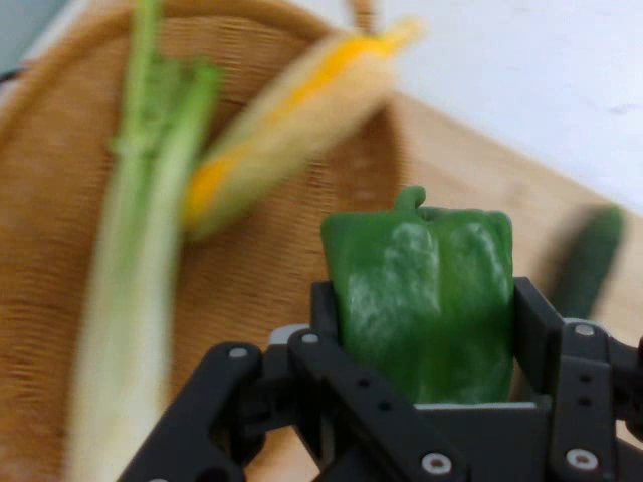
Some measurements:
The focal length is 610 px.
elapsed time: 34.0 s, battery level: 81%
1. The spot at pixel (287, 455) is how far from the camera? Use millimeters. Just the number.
415
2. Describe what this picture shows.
A close-up view shows black gripper fingers around a green pepper, with a woven basket of vegetables and a wooden surface blurred behind it.
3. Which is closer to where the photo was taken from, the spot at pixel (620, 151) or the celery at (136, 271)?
celery at (136, 271)
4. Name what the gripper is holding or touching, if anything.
The gripper is holding a green pepper.
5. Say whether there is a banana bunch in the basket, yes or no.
No, there is no banana bunch in the basket.
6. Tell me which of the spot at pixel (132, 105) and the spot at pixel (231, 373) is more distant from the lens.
spot at pixel (132, 105)
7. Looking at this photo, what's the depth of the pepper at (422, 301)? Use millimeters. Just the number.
169
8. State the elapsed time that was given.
The elapsed time is 34.0 s.
